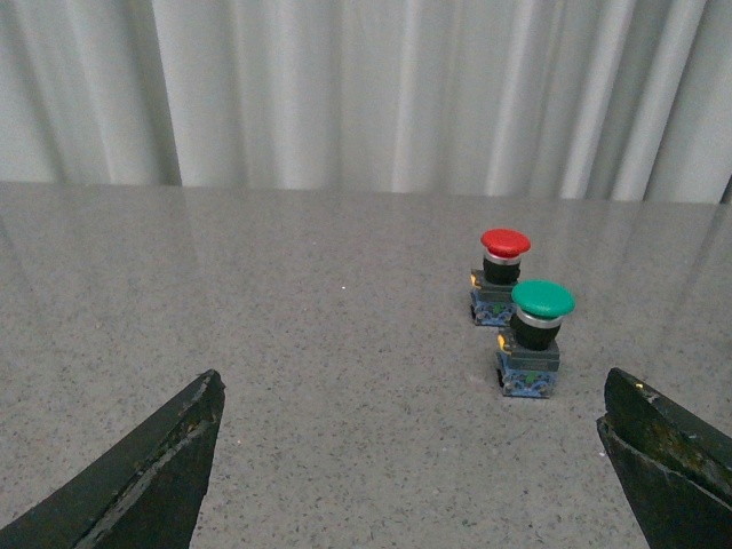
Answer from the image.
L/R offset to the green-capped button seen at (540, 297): right: 10 centimetres
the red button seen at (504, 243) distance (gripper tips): 27 centimetres
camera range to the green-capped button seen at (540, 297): 27 centimetres
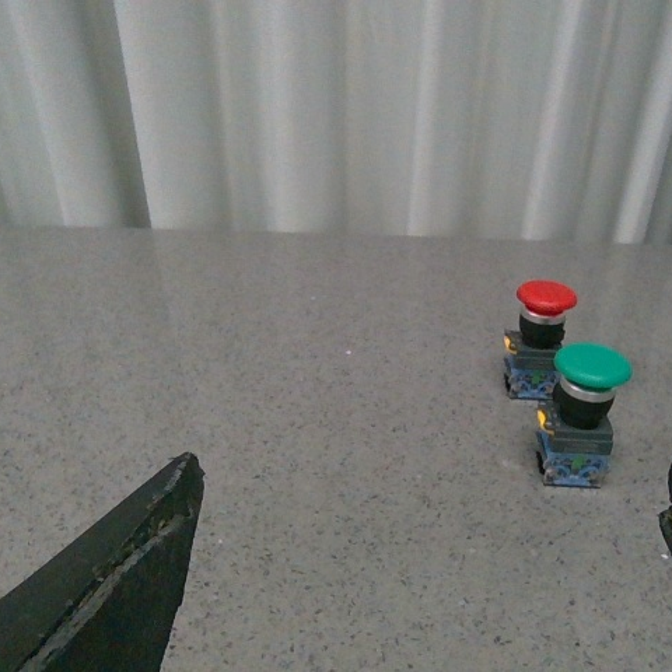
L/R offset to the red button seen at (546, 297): right: 10 centimetres
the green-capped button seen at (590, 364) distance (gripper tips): 19 centimetres
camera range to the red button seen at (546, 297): 35 centimetres
